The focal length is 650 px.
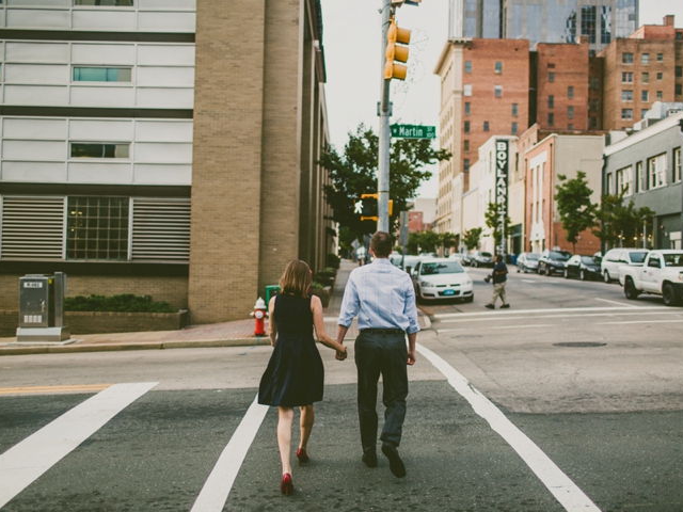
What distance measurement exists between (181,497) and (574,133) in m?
62.9

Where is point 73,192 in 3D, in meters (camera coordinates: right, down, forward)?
(-7.46, -1.77, 18.25)

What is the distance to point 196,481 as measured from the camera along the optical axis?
502 cm

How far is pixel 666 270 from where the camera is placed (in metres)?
20.0

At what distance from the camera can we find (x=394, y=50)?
36.7 feet

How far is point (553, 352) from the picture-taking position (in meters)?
11.0

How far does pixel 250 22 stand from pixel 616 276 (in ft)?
70.5

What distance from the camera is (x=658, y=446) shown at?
560 cm

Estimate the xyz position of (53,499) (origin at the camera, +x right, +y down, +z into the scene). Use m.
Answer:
(-2.07, 1.75, 4.72)

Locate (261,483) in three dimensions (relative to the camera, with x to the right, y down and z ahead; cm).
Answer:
(-60, 171, 493)

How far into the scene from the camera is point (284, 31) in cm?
1966

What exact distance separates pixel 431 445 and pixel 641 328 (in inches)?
407

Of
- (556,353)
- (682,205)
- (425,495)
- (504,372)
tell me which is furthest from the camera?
(682,205)

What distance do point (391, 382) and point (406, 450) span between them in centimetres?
88

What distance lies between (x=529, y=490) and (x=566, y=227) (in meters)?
46.4

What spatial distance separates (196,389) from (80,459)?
2907 millimetres

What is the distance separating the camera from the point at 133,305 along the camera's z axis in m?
16.8

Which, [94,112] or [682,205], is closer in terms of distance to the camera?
[94,112]

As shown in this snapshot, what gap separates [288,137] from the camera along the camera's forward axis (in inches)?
761

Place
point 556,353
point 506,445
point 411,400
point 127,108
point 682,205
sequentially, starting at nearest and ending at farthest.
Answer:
point 506,445, point 411,400, point 556,353, point 127,108, point 682,205

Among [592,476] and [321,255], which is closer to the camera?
[592,476]

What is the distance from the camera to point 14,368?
11226 millimetres

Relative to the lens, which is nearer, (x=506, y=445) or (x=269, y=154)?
(x=506, y=445)
